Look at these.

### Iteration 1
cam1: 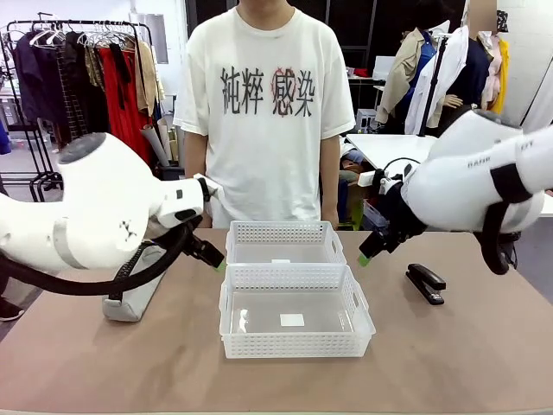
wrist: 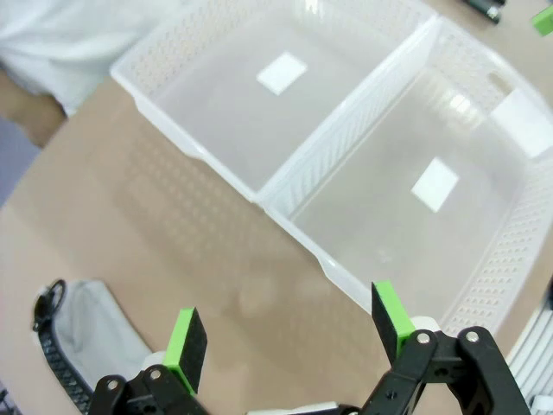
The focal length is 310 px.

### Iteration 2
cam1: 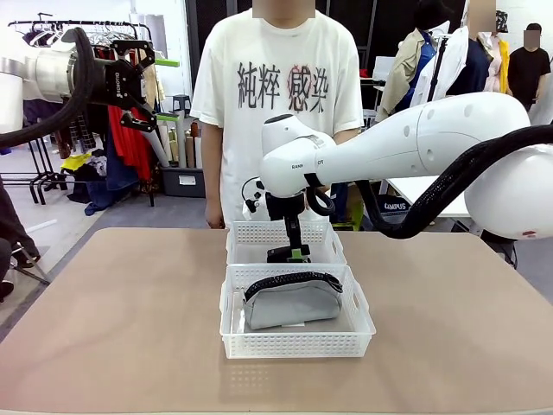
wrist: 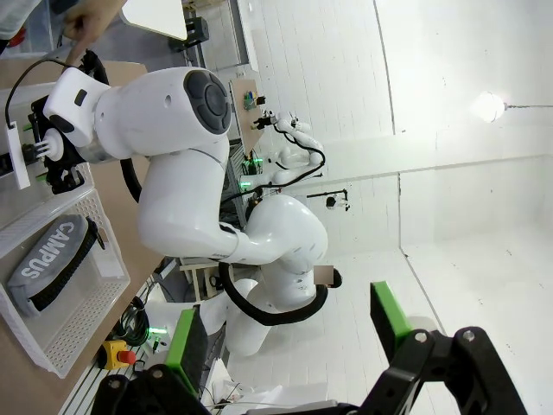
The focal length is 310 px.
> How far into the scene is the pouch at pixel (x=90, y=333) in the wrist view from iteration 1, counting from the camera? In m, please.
0.256
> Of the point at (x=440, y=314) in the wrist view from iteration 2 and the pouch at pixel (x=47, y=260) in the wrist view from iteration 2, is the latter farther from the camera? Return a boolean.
false
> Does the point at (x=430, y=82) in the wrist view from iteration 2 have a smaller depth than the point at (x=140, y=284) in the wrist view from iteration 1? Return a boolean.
false
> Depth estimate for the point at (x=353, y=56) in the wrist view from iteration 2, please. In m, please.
3.426
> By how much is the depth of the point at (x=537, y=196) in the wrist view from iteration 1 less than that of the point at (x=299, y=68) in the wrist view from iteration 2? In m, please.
3.300
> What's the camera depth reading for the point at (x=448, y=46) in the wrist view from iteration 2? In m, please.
3.211
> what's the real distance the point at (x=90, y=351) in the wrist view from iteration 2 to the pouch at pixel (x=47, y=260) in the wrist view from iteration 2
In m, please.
0.229
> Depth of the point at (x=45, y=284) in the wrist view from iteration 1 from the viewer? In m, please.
0.295
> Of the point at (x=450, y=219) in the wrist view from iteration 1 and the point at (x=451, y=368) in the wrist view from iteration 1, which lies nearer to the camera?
point at (x=451, y=368) in the wrist view from iteration 1
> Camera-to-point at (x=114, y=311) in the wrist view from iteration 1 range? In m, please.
0.279
